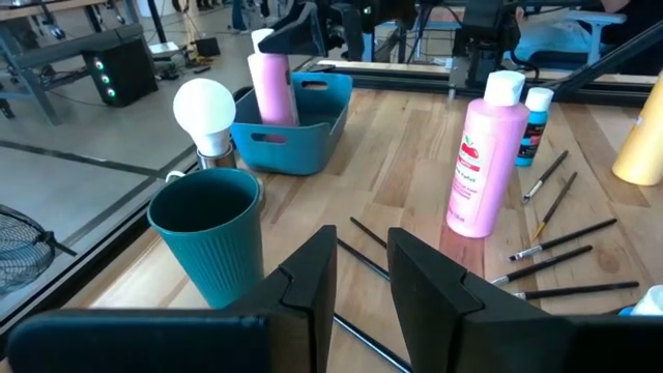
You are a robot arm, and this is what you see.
Does the white light bulb at column 203, row 103 lie within pixel columns width / 2 to width?
Answer:
no
Suppose a light puff of air blows the teal cup at column 203, row 210 slightly toward the camera's left. Do the teal cup at column 203, row 210 and the pink paint bottle at column 495, row 120 end up closer together or further apart?
Answer:
further apart
Suppose a light puff of air blows the pink paint bottle at column 495, row 120 slightly toward the camera's left. Do the pink paint bottle at column 495, row 120 and the white light bulb at column 203, row 103 end up closer together or further apart?
Answer:
closer together
